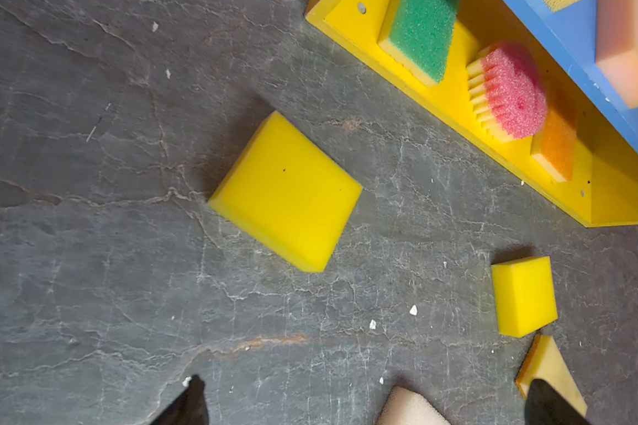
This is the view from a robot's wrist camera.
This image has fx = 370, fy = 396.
Question: Splitting the image down the middle, would the left piece hold more or less of the green-topped sponge at [420, 16] than the right piece?
Answer: less

Question: Viewed upside down, would the pink round sponge at [509, 97] look lower in the photo than the green-topped sponge at [420, 16]?
Answer: no

Question: If the gripper closed right now aiming at the pink round sponge at [509, 97], on which side of the gripper, from the camera's view, would the pink round sponge at [509, 97] be left behind, left or right?
Answer: right

